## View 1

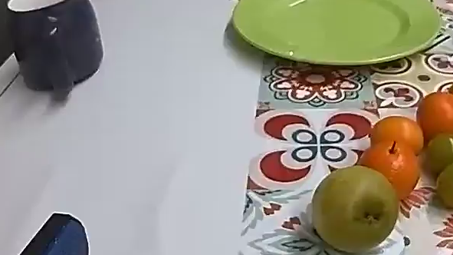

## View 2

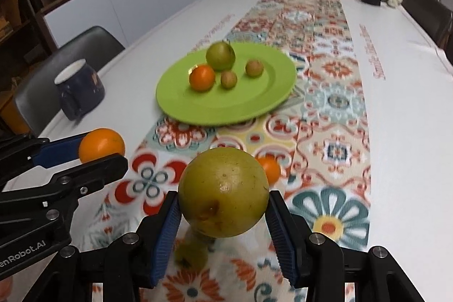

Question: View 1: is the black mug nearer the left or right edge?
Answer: left

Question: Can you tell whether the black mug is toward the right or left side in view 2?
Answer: left

